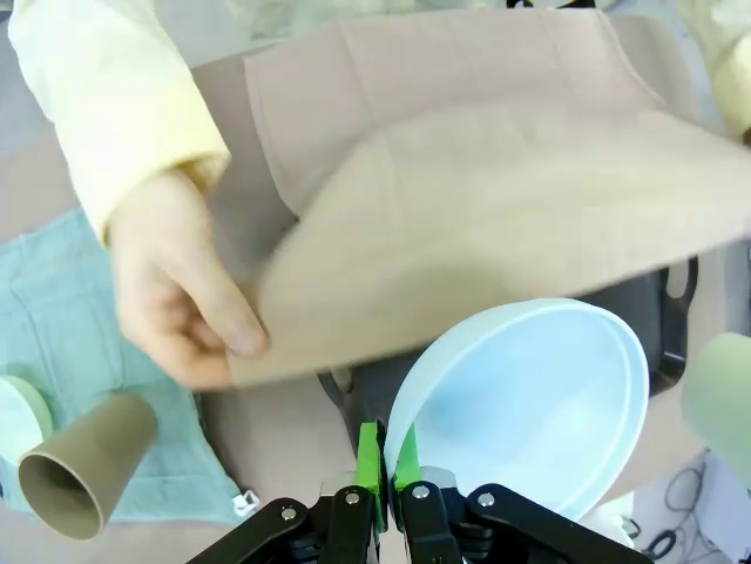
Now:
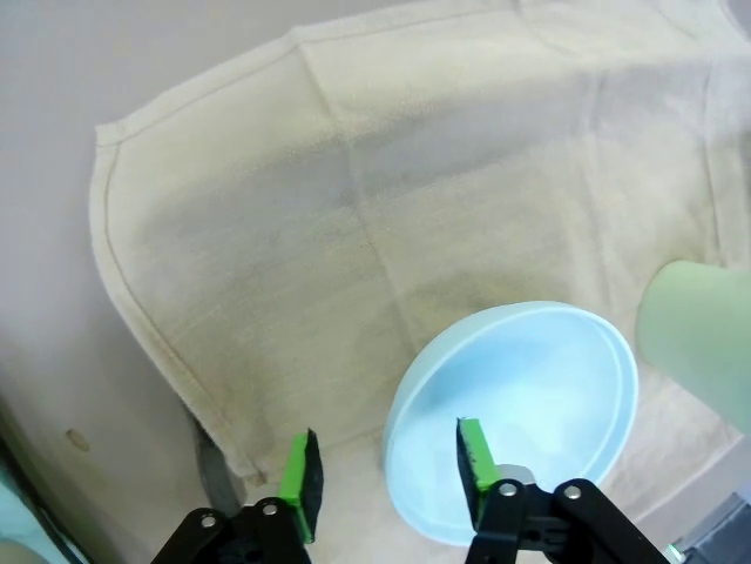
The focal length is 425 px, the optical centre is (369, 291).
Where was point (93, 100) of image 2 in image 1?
[263, 137]
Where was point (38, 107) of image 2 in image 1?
[233, 133]
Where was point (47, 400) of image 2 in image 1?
hidden
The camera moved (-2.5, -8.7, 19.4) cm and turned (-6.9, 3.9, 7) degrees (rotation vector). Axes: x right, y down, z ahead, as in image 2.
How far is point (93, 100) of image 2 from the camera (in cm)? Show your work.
Same point in image 1: (263, 137)
Lens distortion: too large to triangulate
Depth by eye ≈ 13.4 cm
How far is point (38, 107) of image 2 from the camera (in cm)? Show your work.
Same point in image 1: (233, 133)
Lens distortion: too large to triangulate
Depth by eye ≈ 12.6 cm
